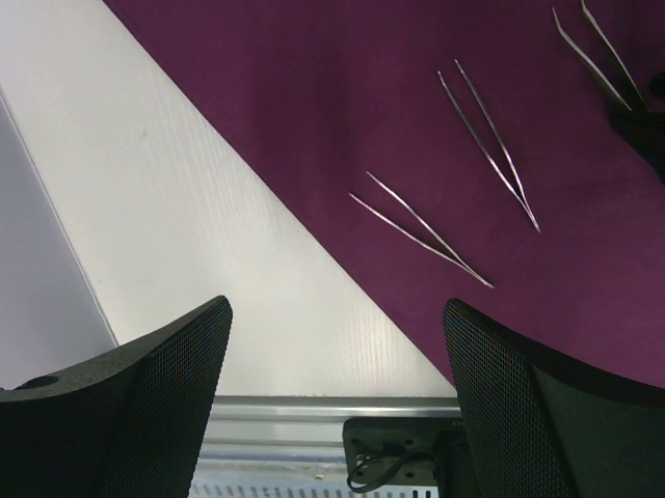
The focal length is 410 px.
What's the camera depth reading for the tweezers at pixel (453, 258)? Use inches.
9.2 inches
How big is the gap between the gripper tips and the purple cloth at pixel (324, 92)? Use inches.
4.3 inches
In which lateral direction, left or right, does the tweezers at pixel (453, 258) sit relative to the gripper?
right
